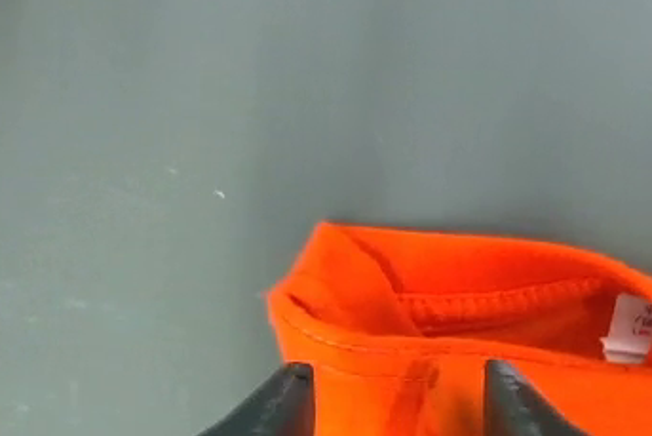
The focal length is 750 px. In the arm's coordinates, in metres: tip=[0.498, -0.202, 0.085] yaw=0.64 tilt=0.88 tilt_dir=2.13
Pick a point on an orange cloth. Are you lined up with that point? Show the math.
Orange cloth: pixel (396, 317)
Going straight down, the gripper lands at: (396, 380)
Gap right in the picture ≈ 0.003 m
Gap up in the picture ≈ 0.011 m
Picture right, in the arm's axes = (cos(yaw), sin(yaw)) = (cos(0.64), sin(0.64)) = (0.802, 0.597)
Picture up, in the arm's axes = (-sin(yaw), cos(yaw)) = (-0.597, 0.802)
Move = gap right × picture right + gap up × picture up = 0.003 × (0.802, 0.597) + 0.011 × (-0.597, 0.802) = (-0.004, 0.011) m
Target = tip + move = (0.498, -0.202) + (-0.004, 0.011) = (0.494, -0.191) m
Length of the move = √((-0.004)² + 0.011²) = 0.012 m
Lined up (within 0.02 m)? 0.012 < 0.02, so yes
